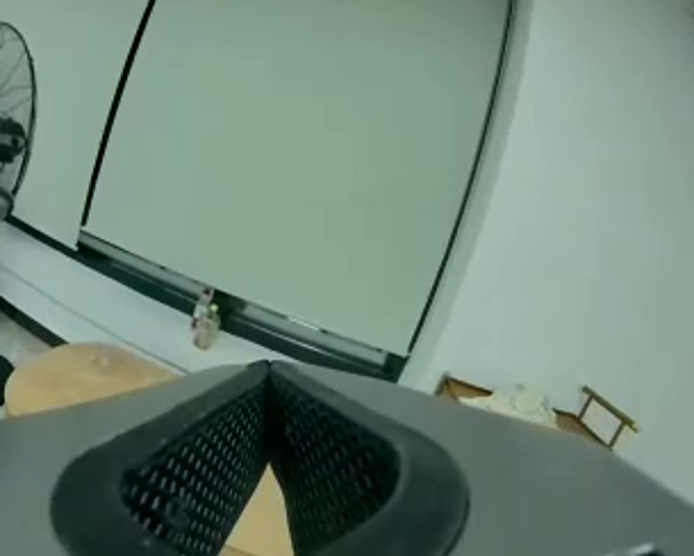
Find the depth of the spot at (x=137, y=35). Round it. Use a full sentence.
Seen from the camera, the spot at (x=137, y=35) lies at a depth of 48 in.
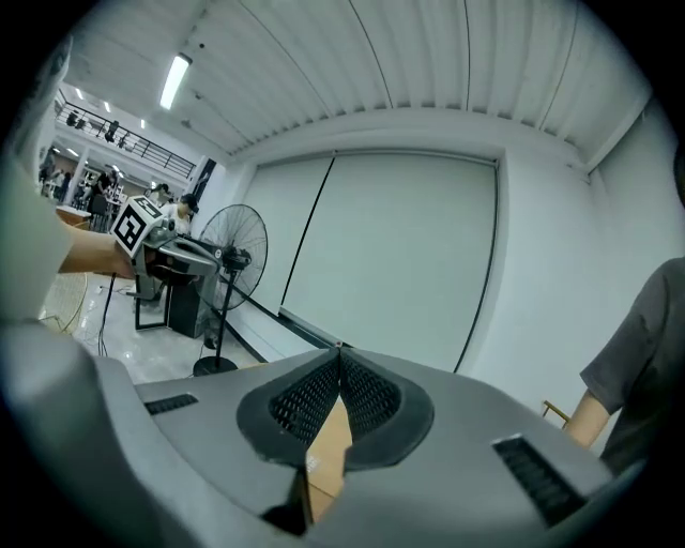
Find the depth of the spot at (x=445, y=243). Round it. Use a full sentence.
Seen from the camera, the spot at (x=445, y=243) lies at a depth of 45 in.
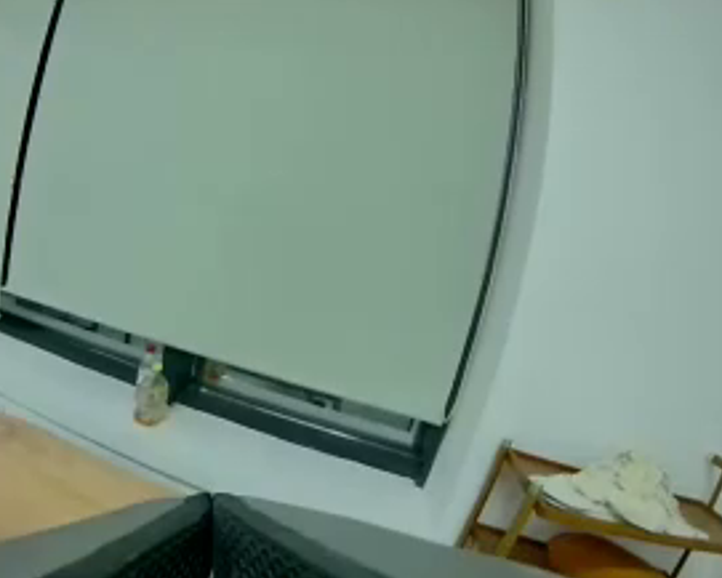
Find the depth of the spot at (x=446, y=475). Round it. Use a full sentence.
Seen from the camera, the spot at (x=446, y=475) lies at a depth of 43 in.
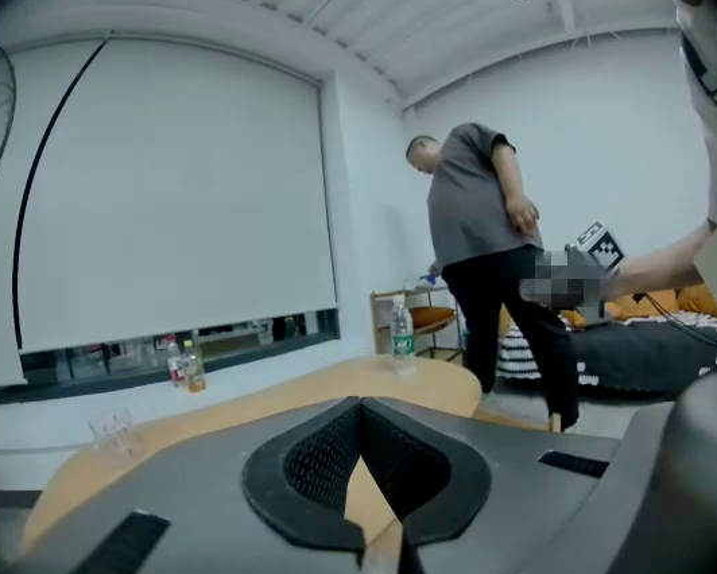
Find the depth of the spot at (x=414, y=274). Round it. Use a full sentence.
Seen from the camera, the spot at (x=414, y=274) lies at a depth of 64 in.
